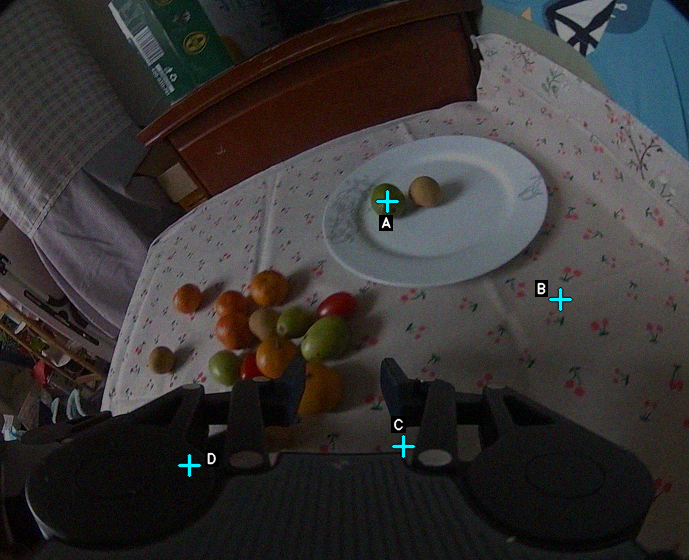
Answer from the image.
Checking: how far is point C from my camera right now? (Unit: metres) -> 0.165 m.
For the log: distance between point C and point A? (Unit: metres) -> 0.192 m.
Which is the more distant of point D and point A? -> Point A.
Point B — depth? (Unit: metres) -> 0.174 m.
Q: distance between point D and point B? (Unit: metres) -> 0.215 m.
